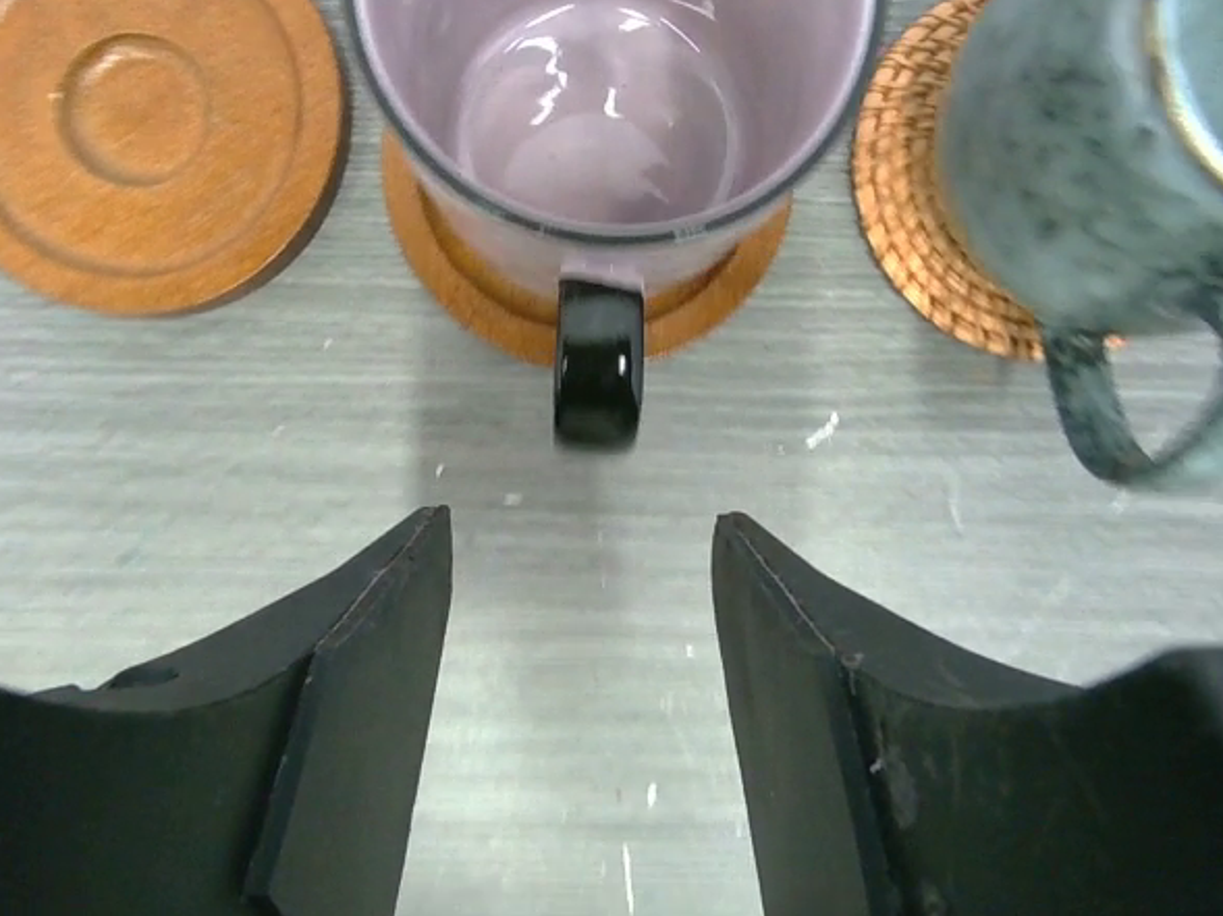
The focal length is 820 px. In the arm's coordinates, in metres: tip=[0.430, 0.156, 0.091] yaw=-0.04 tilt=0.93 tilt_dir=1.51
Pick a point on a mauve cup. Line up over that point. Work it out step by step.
Mauve cup: pixel (613, 69)
Spot straight below the gripper: (574, 511)
Error right in the picture ≈ 0.009 m
Error up in the picture ≈ 0.113 m
Picture right, in the arm's axes = (cos(yaw), sin(yaw)) = (cos(-0.04), sin(-0.04)) = (0.999, -0.040)
Picture up, in the arm's axes = (-sin(yaw), cos(yaw)) = (0.040, 0.999)
Move = error right × picture right + error up × picture up = 0.009 × (0.999, -0.040) + 0.113 × (0.040, 0.999) = (0.014, 0.113) m
Target = tip + move = (0.430, 0.156) + (0.014, 0.113) = (0.444, 0.269) m
Distance to move = √(0.014² + 0.113²) = 0.114 m
Lined up before the move (within 0.02 m)? 0.114 ≥ 0.02, so no
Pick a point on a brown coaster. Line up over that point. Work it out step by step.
Brown coaster: pixel (459, 266)
Spot straight below the gripper: (574, 511)
Error right in the picture ≈ -0.031 m
Error up in the picture ≈ 0.064 m
Picture right, in the arm's axes = (cos(yaw), sin(yaw)) = (cos(-0.04), sin(-0.04)) = (0.999, -0.040)
Picture up, in the arm's axes = (-sin(yaw), cos(yaw)) = (0.040, 0.999)
Move = error right × picture right + error up × picture up = -0.031 × (0.999, -0.040) + 0.064 × (0.040, 0.999) = (-0.028, 0.065) m
Target = tip + move = (0.430, 0.156) + (-0.028, 0.065) = (0.402, 0.221) m
Distance to move = √((-0.028)² + 0.065²) = 0.071 m
Lined up before the move (within 0.02 m)? 0.071 ≥ 0.02, so no
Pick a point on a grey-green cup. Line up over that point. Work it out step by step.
Grey-green cup: pixel (1101, 111)
Spot straight below the gripper: (574, 511)
Error right in the picture ≈ 0.093 m
Error up in the picture ≈ 0.075 m
Picture right, in the arm's axes = (cos(yaw), sin(yaw)) = (cos(-0.04), sin(-0.04)) = (0.999, -0.040)
Picture up, in the arm's axes = (-sin(yaw), cos(yaw)) = (0.040, 0.999)
Move = error right × picture right + error up × picture up = 0.093 × (0.999, -0.040) + 0.075 × (0.040, 0.999) = (0.096, 0.071) m
Target = tip + move = (0.430, 0.156) + (0.096, 0.071) = (0.526, 0.227) m
Distance to move = √(0.096² + 0.071²) = 0.119 m
Lined up before the move (within 0.02 m)? 0.119 ≥ 0.02, so no
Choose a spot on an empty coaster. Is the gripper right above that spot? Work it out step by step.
Empty coaster: pixel (136, 111)
Spot straight below the gripper: (574, 511)
Error right in the picture ≈ -0.118 m
Error up in the picture ≈ 0.106 m
Picture right, in the arm's axes = (cos(yaw), sin(yaw)) = (cos(-0.04), sin(-0.04)) = (0.999, -0.040)
Picture up, in the arm's axes = (-sin(yaw), cos(yaw)) = (0.040, 0.999)
Move = error right × picture right + error up × picture up = -0.118 × (0.999, -0.040) + 0.106 × (0.040, 0.999) = (-0.114, 0.111) m
Target = tip + move = (0.430, 0.156) + (-0.114, 0.111) = (0.316, 0.267) m
Distance to move = √((-0.114)² + 0.111²) = 0.159 m
Lined up (within 0.02 m)? 0.159 ≥ 0.02, so no
